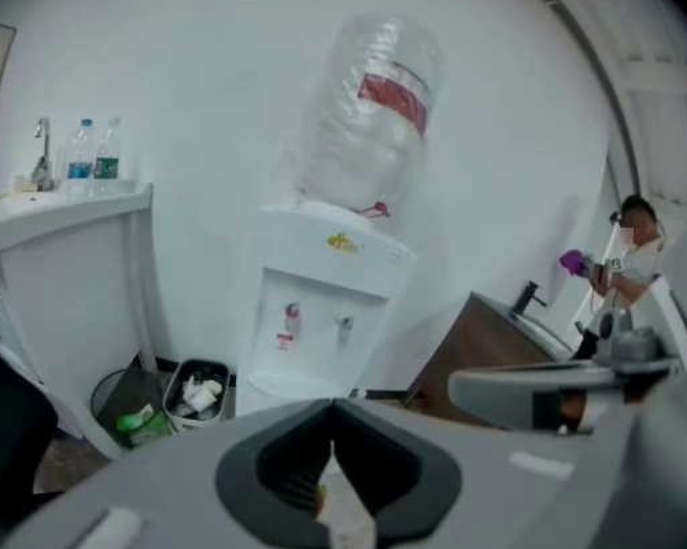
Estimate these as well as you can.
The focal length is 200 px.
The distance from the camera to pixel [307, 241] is 31.6 cm.
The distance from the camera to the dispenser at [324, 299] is 38.2 cm.
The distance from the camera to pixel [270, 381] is 41.2 cm.
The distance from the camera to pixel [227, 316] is 58.3 cm.
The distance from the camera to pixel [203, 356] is 61.5 cm.
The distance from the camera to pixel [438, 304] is 79.0 cm.
